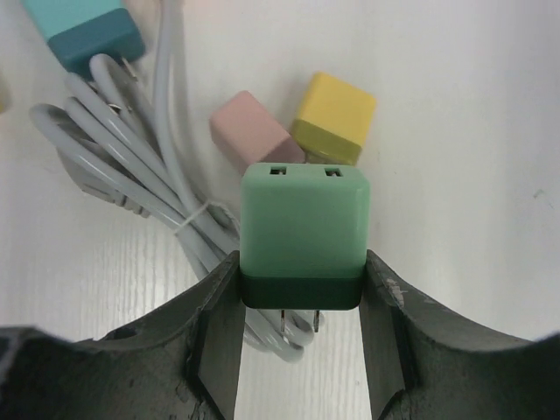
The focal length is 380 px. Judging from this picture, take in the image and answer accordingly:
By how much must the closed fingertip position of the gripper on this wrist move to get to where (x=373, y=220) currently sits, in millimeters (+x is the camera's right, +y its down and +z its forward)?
(48, -12, 81)

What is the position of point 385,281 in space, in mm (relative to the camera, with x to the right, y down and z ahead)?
(30, 20, 105)

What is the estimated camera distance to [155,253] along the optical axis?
210mm

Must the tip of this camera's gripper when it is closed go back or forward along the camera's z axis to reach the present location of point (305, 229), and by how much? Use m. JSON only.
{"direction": "back", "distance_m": 0.031}

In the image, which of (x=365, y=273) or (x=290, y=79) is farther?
(x=290, y=79)

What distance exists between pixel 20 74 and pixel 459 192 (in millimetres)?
262

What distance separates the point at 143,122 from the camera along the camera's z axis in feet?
0.62

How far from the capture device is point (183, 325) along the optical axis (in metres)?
0.08

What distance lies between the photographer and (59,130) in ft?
0.56

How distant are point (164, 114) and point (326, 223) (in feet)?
0.38

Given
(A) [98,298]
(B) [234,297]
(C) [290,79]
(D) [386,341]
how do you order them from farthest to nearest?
(C) [290,79] > (A) [98,298] > (B) [234,297] > (D) [386,341]

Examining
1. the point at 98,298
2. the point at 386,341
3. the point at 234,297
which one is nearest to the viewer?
the point at 386,341

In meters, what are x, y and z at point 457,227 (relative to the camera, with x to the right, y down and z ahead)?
(0.116, 0.012, 0.238)

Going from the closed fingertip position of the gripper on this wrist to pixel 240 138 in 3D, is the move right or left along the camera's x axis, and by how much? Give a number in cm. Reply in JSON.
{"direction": "left", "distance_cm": 2.8}

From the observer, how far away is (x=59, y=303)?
201 millimetres

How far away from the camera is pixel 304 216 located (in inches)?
4.58

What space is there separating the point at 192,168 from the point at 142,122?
1.50 inches

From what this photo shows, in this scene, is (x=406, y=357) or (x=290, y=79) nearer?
(x=406, y=357)

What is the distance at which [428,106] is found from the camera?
0.24 metres

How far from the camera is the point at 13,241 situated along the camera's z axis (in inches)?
7.88

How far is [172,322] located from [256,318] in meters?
0.10

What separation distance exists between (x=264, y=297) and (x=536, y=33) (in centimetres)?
28.2

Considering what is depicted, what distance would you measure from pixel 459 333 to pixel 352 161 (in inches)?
5.77

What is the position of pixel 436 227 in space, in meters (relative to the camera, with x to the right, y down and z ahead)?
(0.101, 0.012, 0.236)

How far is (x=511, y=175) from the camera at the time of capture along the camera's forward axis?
0.25 meters

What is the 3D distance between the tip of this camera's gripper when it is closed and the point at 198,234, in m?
0.06

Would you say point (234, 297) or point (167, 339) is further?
point (234, 297)
